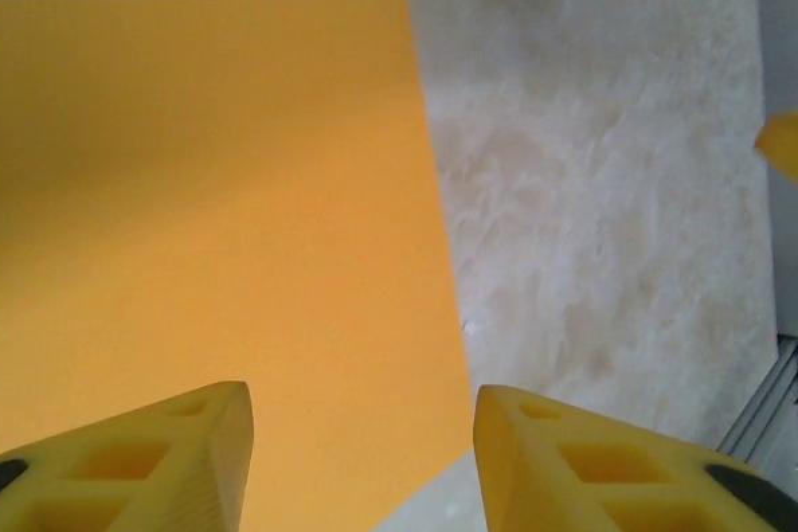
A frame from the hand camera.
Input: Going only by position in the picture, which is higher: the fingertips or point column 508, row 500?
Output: the fingertips
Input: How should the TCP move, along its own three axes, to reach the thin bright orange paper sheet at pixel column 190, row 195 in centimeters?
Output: 5.0 cm to the left; 1.0 cm up; 7.0 cm forward
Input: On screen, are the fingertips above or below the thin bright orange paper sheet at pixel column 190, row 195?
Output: below
